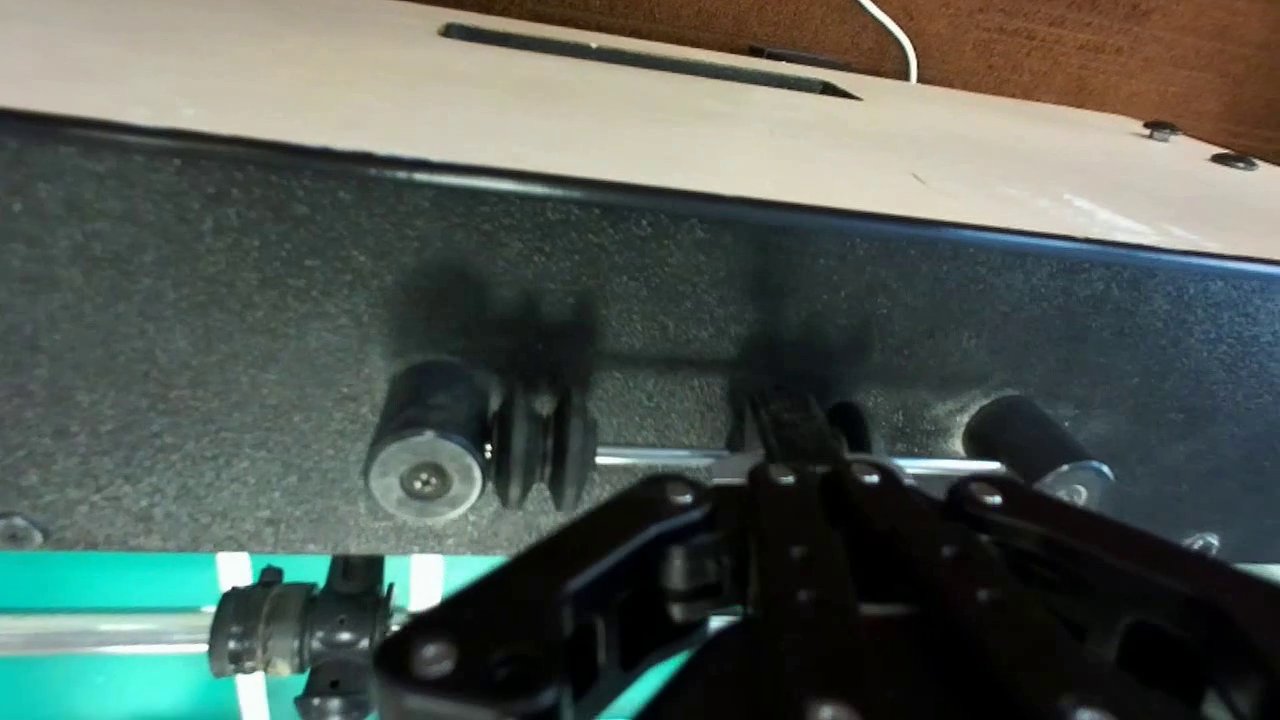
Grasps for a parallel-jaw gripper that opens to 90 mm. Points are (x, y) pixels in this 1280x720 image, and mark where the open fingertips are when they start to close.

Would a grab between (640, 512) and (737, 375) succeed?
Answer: No

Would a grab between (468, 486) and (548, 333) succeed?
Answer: Yes

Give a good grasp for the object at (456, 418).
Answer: [[324, 437], [644, 381]]

